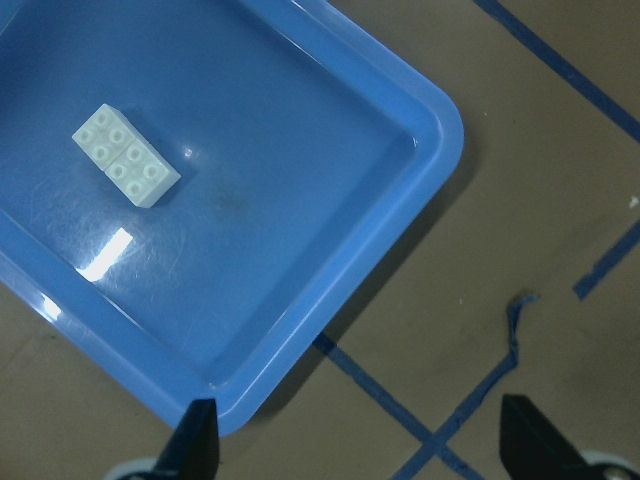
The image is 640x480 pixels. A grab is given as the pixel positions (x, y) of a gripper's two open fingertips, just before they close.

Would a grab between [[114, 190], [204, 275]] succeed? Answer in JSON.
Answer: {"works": false, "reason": "finger_hits_object"}

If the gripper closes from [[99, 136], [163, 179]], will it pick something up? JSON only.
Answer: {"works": false, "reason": "too_narrow"}

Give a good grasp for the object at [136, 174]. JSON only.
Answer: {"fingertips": [[103, 186], [159, 129]]}

